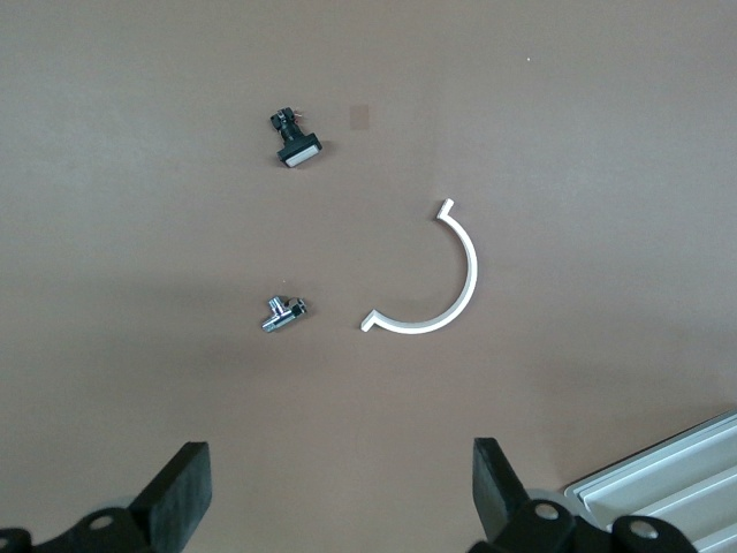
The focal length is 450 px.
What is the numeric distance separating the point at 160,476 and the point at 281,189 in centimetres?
46.5

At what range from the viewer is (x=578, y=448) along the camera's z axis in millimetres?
604

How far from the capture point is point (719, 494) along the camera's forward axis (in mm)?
557

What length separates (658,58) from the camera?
0.53 metres

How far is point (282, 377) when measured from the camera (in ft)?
1.94

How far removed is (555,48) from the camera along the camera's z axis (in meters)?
0.53

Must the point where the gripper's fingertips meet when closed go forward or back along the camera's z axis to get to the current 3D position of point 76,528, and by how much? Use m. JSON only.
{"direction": "back", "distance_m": 0.061}

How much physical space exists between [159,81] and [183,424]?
44.0 cm

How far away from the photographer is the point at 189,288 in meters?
0.57

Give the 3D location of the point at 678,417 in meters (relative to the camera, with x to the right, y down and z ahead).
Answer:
(0.415, 0.184, 0.598)

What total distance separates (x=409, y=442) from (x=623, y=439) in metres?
0.29

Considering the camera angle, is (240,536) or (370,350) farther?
(240,536)

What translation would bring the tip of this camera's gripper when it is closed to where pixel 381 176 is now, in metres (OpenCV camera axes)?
(0.022, -0.192, 0.389)

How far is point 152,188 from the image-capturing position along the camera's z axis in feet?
1.82

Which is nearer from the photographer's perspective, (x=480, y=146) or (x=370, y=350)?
(x=480, y=146)

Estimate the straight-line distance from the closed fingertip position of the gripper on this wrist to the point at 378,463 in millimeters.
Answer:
481

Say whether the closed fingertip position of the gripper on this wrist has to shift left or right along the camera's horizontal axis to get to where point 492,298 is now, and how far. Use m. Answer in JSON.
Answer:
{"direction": "right", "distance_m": 0.165}

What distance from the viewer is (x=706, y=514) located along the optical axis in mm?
532

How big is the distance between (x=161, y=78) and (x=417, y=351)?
18.27 inches

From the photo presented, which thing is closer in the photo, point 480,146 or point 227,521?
point 480,146

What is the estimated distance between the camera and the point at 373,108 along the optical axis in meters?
0.54

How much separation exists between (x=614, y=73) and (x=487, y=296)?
31.1 centimetres

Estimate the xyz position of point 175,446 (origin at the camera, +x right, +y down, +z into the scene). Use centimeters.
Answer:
(-26.7, 22.4, 60.3)

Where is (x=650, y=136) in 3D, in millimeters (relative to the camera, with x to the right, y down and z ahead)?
(343, -179, 546)

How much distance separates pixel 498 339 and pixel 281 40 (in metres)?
0.46
